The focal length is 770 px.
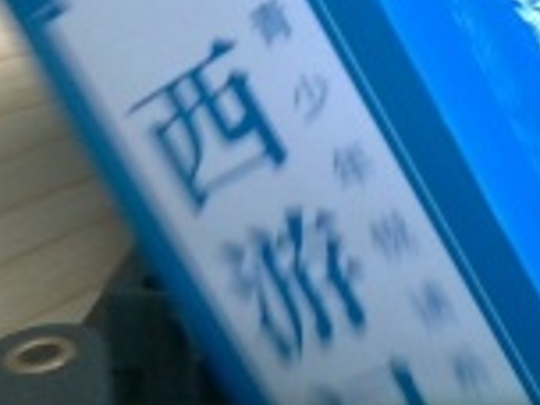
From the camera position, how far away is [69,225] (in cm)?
13.9

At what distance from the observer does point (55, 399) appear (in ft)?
0.212

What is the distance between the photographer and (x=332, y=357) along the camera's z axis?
0.086 m

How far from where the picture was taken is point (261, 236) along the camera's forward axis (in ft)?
0.281

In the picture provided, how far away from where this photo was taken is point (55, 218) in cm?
13.8

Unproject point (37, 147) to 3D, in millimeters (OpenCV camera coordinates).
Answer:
(-41, -10, 143)

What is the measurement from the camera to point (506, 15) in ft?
0.489

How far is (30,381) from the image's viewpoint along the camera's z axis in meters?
0.067

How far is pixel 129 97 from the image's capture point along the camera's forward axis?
0.281 ft

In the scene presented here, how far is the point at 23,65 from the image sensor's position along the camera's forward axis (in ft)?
0.489
